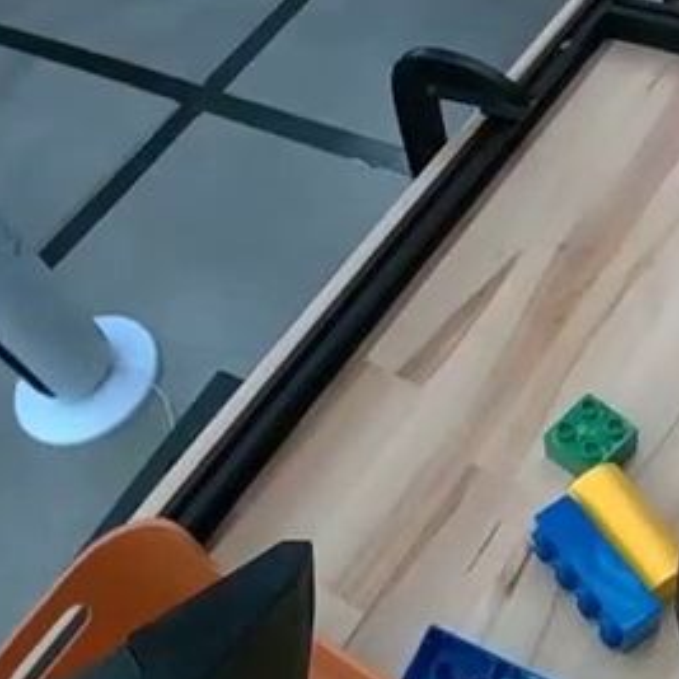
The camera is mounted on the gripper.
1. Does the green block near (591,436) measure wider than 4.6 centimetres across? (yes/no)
No
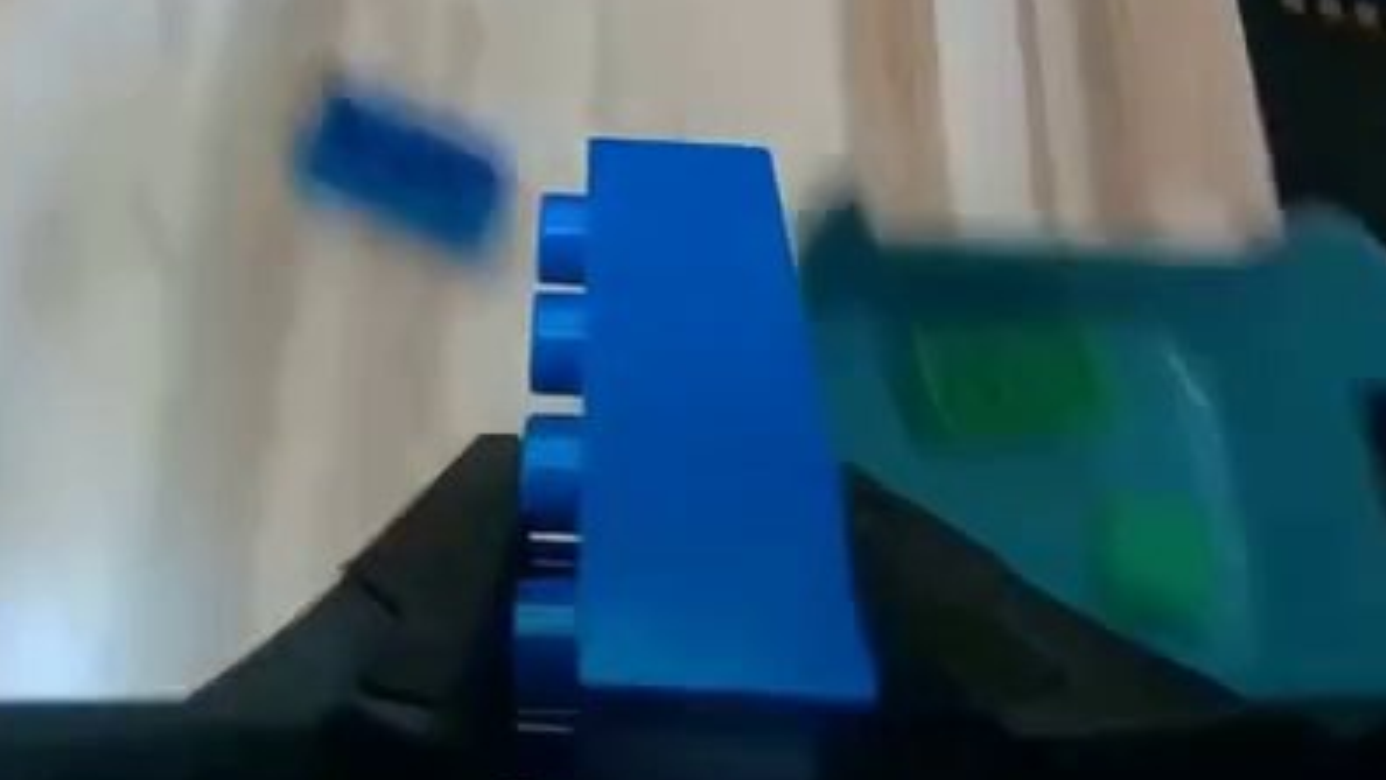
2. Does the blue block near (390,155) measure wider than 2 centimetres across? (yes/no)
Yes
